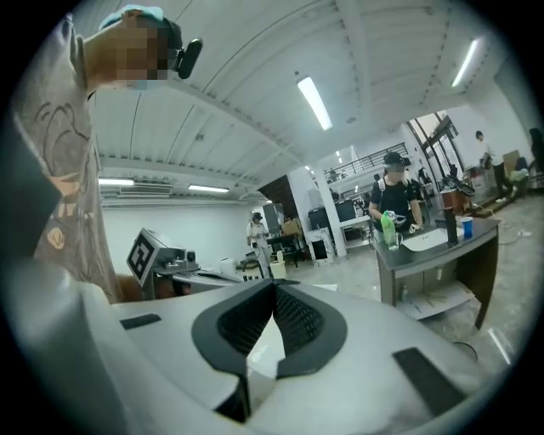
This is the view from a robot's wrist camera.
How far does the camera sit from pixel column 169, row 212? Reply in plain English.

Pixel column 169, row 212 lies at roughly 10.3 feet from the camera.

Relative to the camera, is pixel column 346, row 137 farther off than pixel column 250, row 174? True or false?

False.

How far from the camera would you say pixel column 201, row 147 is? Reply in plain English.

From the look of it, pixel column 201, row 147 is 6.9 feet from the camera.

